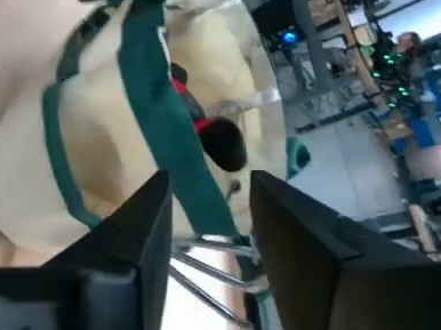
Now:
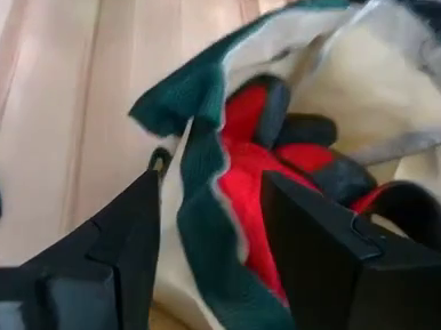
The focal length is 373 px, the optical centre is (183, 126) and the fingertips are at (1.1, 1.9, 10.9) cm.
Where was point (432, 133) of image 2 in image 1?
[240, 102]
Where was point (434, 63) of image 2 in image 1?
[254, 57]
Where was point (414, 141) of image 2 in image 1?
[228, 106]
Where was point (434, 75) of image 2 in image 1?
[251, 66]
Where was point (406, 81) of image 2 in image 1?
[234, 65]
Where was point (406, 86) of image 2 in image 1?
[233, 69]
